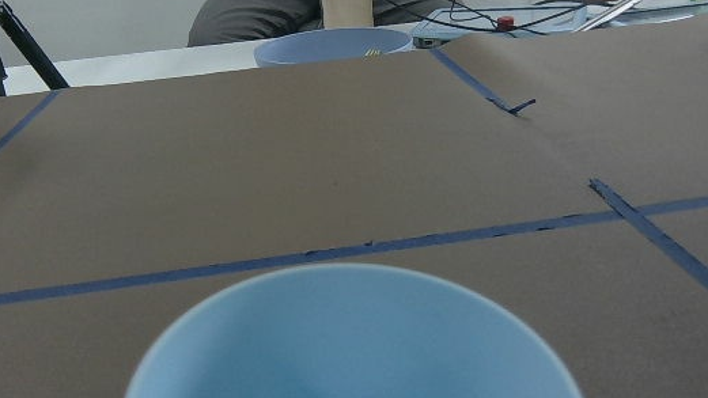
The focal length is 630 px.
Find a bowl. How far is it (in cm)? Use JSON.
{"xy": [233, 375], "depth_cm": 15.3}
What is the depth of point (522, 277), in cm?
28.5
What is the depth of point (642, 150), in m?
0.402
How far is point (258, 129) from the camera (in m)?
0.499
